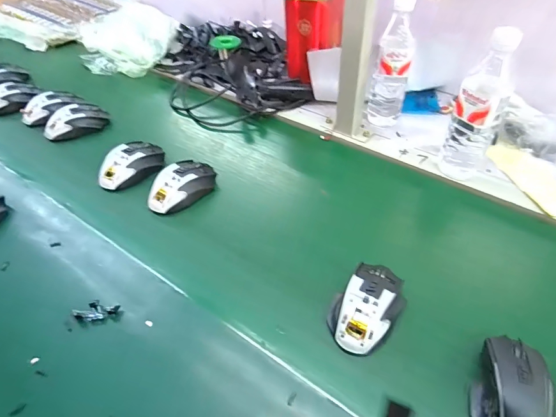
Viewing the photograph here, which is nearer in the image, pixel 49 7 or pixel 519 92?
pixel 519 92

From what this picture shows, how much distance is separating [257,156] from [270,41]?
1.337ft

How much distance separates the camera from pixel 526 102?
69.3cm

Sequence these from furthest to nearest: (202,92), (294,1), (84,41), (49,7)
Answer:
(49,7)
(84,41)
(202,92)
(294,1)

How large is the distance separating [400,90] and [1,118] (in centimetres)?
82.2

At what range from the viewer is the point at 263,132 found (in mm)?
759

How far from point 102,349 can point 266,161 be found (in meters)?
0.377

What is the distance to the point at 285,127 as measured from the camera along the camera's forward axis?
0.759m

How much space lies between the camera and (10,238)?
541 mm

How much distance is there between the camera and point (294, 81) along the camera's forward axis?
0.755 meters

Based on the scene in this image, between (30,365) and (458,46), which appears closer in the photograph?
(30,365)

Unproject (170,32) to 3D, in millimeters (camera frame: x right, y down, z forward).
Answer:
(-272, -450, 946)

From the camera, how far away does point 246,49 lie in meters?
0.914

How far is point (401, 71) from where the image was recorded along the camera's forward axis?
24.44 inches

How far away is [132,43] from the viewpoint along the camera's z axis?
91.9 cm

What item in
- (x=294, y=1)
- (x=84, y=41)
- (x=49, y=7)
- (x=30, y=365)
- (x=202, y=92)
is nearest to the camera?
(x=30, y=365)

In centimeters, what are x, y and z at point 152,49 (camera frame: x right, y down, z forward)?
(-29.4, -37.5, 87.3)

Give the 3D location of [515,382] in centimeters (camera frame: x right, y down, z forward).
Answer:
(22.8, 16.7, 33.8)

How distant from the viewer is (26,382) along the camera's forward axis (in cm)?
39.7

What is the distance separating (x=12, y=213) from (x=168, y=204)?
0.770ft

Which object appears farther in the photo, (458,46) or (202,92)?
(202,92)

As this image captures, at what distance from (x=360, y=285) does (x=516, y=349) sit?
0.171 metres

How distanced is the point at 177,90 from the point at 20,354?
595 mm
